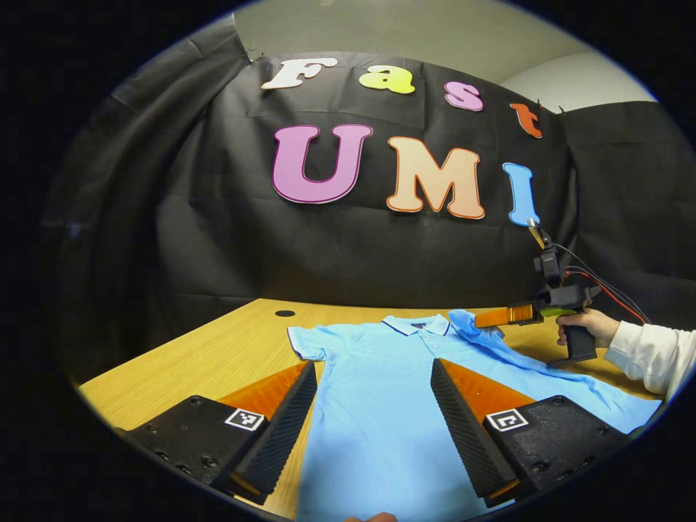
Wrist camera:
Operator: Give me the depth of the spot at pixel (327, 208). (Unit: centimeters) Leave out the unit.
Robot: 66.3
Operator: Am I right that the spot at pixel (547, 194) is closer to the camera than the spot at pixel (308, 341), or not?
Robot: no
Operator: What is the distance between the spot at pixel (486, 175) and the spot at pixel (452, 161), measured point to point, in centimeters? Leave out the unit.
Robot: 13.4
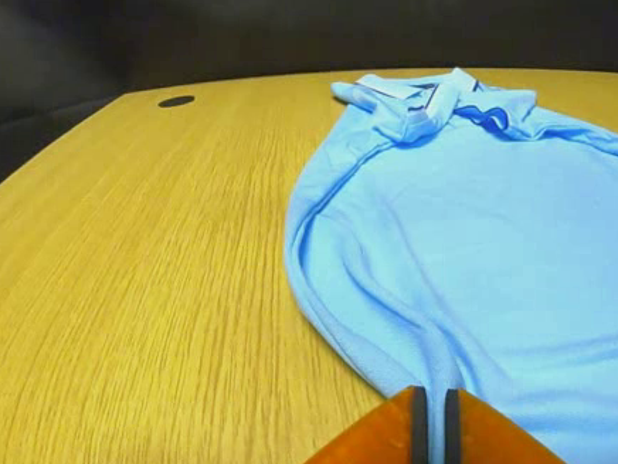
Operator: Give me the depth of the spot at pixel (247, 338). (Unit: centimeters) Leave out the unit.
Robot: 19.4
Operator: Am I right that the spot at pixel (410, 388) is closer to the camera than the spot at pixel (122, 3), or not?
Robot: yes
Operator: What is the distance between the spot at pixel (288, 56) and the spot at pixel (274, 295), measured point to point, in centimeters? Leave out the unit.
Robot: 58.6
